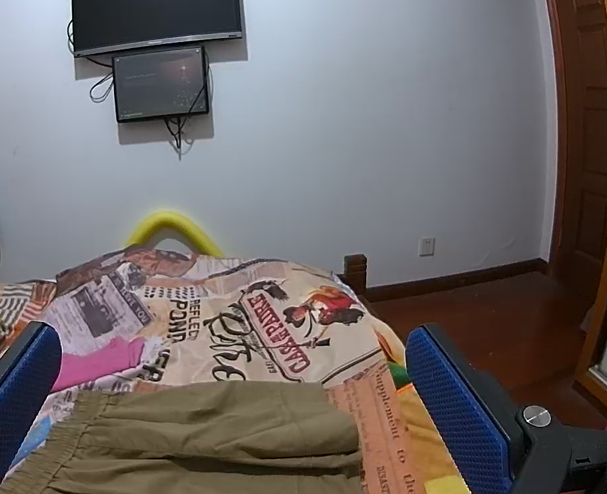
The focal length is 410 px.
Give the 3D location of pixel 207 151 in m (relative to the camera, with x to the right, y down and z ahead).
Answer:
(-0.399, -0.404, 1.669)

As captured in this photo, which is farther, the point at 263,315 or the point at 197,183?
the point at 197,183

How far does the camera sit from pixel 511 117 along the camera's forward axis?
76.37 inches

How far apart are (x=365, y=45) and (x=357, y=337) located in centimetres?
144.2

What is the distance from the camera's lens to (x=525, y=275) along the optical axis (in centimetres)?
220.5

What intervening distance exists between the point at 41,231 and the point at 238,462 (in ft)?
5.441

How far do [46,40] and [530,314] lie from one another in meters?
2.581

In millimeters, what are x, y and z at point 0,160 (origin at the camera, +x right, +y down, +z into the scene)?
(-1353, -377, 1457)

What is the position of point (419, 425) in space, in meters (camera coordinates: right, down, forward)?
(0.166, 0.243, 0.513)

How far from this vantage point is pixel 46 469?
0.330 metres

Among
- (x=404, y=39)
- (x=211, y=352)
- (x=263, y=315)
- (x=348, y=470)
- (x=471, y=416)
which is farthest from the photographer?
(x=404, y=39)

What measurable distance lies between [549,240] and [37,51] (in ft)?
9.400

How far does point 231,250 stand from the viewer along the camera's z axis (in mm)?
1823

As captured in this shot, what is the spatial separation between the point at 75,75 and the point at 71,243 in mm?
764

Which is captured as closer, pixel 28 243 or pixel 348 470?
pixel 348 470

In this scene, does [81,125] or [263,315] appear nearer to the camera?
[263,315]

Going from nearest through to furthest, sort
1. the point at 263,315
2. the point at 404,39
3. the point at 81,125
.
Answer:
the point at 263,315 → the point at 81,125 → the point at 404,39

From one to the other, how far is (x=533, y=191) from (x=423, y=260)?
817 mm

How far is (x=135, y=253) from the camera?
3.387 feet

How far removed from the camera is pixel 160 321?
82.5 centimetres

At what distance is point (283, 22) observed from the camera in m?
1.570

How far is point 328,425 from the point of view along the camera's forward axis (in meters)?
0.445

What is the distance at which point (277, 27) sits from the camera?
157.1cm
